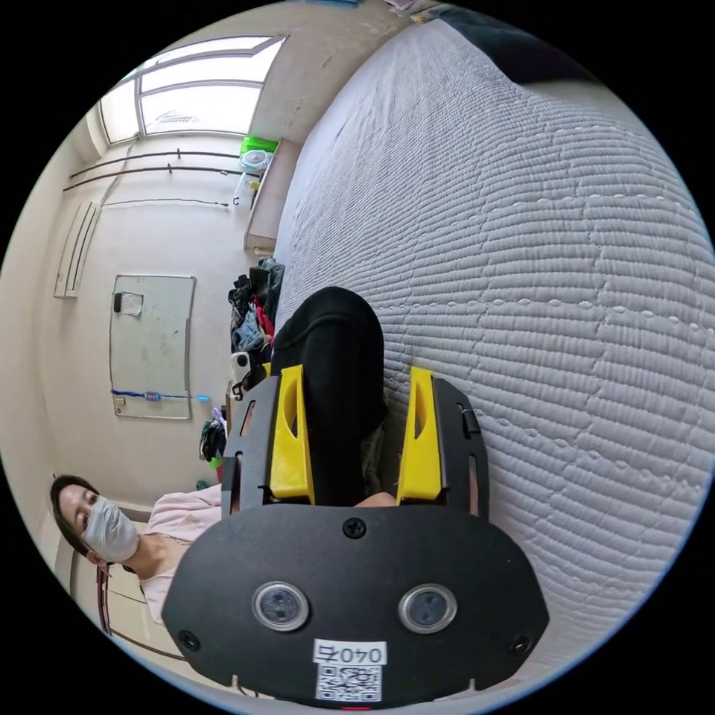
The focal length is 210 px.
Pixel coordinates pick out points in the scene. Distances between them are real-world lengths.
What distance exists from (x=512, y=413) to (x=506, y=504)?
7.2 centimetres

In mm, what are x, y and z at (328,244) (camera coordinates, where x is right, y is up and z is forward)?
(-78, 300, 464)

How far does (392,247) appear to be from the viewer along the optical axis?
25.2 centimetres

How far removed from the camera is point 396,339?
237 millimetres

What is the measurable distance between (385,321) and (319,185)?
2.650ft

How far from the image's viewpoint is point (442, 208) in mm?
179

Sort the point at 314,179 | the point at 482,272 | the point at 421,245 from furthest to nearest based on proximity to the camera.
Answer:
the point at 314,179, the point at 421,245, the point at 482,272

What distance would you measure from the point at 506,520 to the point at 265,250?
103.36 inches

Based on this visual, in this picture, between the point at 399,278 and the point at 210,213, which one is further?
the point at 210,213

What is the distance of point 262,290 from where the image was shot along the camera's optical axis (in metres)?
1.118

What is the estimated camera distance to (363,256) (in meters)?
0.315

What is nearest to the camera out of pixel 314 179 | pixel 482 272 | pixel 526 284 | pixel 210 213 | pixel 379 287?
pixel 526 284

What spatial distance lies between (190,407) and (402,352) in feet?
8.945

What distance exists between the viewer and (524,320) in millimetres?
122

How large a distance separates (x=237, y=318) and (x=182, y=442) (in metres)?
2.100

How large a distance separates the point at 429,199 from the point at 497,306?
0.527 feet

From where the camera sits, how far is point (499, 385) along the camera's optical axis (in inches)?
5.49

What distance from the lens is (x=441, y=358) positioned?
188 mm

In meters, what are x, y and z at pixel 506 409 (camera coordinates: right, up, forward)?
(0.109, -0.032, 0.133)

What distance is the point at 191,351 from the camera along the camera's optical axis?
1883 mm

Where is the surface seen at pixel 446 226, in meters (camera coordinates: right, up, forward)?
(0.089, 0.145, 0.177)

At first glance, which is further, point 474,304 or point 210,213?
point 210,213

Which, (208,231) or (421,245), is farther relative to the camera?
(208,231)
